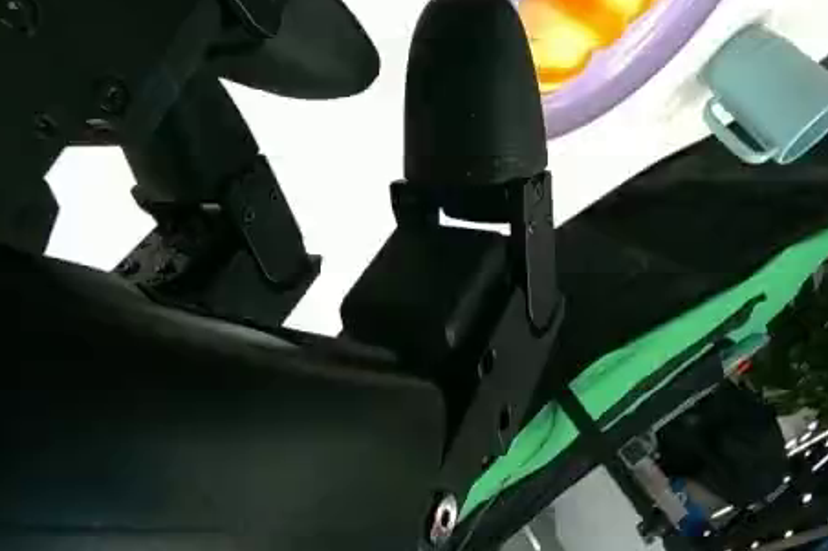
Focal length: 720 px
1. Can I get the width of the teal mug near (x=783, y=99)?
around 4.6 inches
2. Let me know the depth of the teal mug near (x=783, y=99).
around 21.5 inches
